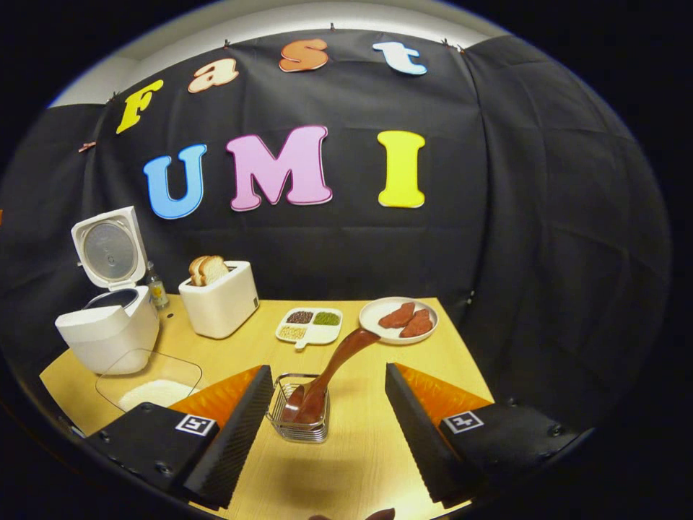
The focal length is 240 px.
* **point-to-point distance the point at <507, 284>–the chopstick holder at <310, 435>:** 76 centimetres
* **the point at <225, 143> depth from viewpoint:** 63 centimetres
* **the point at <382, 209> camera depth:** 71 centimetres
